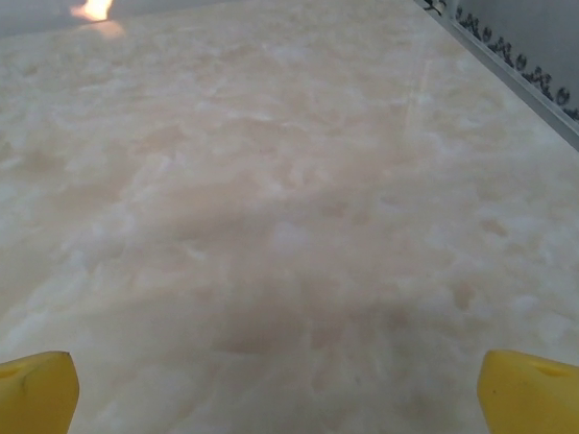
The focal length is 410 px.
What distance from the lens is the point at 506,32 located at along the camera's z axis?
1.307ft

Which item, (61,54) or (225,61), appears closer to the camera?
(225,61)

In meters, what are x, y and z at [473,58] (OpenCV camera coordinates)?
(0.147, -0.126, 0.330)

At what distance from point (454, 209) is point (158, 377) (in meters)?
0.173

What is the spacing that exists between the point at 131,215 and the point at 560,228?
23.4cm

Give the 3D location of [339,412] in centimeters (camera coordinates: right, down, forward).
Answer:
(2.0, 7.7, 16.1)

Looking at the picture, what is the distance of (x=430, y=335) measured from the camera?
0.592 feet

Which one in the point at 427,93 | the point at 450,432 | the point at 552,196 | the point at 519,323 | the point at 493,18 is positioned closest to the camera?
the point at 450,432

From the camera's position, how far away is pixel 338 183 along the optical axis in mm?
245

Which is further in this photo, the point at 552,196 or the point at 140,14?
the point at 140,14

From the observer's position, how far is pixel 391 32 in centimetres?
36.8

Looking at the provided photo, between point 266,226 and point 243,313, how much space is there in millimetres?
53

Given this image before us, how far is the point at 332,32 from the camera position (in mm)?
373

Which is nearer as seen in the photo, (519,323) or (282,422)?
(282,422)

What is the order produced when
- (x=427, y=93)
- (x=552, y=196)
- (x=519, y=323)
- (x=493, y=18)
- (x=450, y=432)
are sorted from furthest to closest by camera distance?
(x=493, y=18) → (x=427, y=93) → (x=552, y=196) → (x=519, y=323) → (x=450, y=432)

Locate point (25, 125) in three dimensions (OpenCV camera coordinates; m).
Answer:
(-0.199, -0.069, 0.301)

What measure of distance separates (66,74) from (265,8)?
203 mm

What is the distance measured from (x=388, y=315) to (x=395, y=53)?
0.794 feet

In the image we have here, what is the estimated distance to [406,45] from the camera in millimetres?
351

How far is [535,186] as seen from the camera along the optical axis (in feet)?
0.777

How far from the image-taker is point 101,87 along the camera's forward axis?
331 mm

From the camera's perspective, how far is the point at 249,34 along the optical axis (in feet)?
1.239

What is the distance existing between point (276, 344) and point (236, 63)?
0.252m
